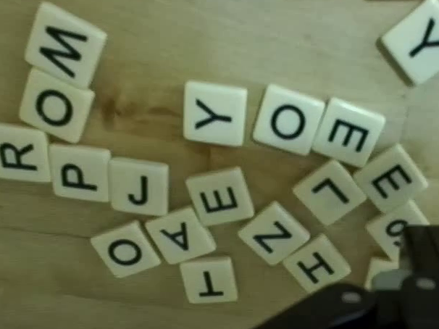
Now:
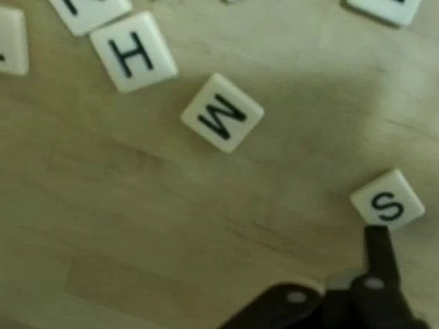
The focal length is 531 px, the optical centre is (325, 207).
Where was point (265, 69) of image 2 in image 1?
hidden
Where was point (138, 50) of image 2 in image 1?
[320, 262]
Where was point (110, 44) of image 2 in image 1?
[298, 264]
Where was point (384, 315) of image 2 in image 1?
on the gripper
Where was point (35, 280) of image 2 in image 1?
out of view
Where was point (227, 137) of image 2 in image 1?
hidden
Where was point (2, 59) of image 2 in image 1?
[220, 293]
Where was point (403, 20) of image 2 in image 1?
out of view
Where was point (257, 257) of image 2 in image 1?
out of view
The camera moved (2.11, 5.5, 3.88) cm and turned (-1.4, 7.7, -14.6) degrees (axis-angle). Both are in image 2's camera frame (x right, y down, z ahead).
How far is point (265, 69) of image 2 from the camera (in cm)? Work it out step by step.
In image 1: hidden, so can't triangulate
Depth by eye ≈ 15.6 cm
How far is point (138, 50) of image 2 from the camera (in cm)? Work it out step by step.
In image 1: (320, 262)
Lens distortion: small
With the camera's turn undone = (320, 262) rotated by (1.4, -7.7, 14.6) degrees = (237, 237)
Shift in y = 237 − 50 = 187 px
Pixels from centre = 237 − 207 = 30 px
Depth = (focal length × move down − pixels from centre × move ahead) / shift = (531 × 5.5 − 30 × 3.88) / 187 = (2920.5 − 116.4) / 187 = 2804.1 / 187 = 15.0 cm
